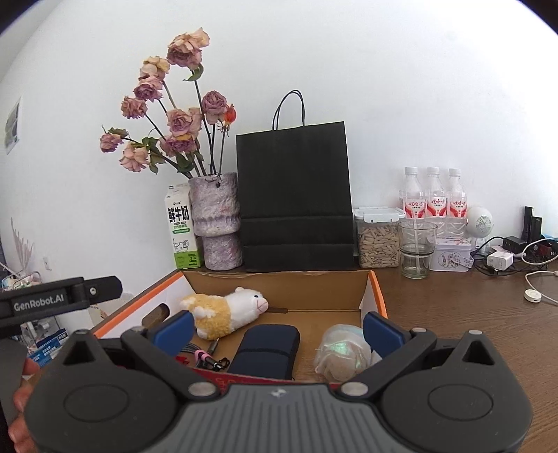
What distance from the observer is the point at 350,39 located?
49.8 centimetres

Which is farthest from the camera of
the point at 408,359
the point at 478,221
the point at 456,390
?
the point at 478,221

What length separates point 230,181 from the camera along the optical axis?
23.71 inches

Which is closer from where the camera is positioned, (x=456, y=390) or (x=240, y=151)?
(x=456, y=390)

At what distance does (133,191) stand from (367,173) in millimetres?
745

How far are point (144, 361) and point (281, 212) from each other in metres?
0.526

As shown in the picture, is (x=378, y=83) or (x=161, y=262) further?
(x=161, y=262)

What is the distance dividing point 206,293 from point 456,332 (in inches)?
16.49

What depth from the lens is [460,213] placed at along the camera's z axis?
1.724 ft

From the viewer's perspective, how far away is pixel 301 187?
549mm

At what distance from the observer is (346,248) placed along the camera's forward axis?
0.558m

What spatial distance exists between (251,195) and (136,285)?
0.642 metres

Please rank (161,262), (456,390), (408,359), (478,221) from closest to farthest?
(456,390)
(408,359)
(478,221)
(161,262)

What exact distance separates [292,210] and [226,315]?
11.83 inches

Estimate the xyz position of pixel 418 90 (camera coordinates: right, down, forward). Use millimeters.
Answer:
(355, -413, 502)

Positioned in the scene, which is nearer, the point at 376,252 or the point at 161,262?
the point at 376,252

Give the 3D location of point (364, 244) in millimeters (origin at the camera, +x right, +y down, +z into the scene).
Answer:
(187, -16, 555)

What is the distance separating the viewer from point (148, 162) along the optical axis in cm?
54.0

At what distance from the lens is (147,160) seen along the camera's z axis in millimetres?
535

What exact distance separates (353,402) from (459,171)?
0.673 m

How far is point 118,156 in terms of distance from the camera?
0.757m

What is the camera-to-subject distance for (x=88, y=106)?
72.7cm

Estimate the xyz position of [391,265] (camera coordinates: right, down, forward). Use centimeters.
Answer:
(25.5, 3.1, 55.6)
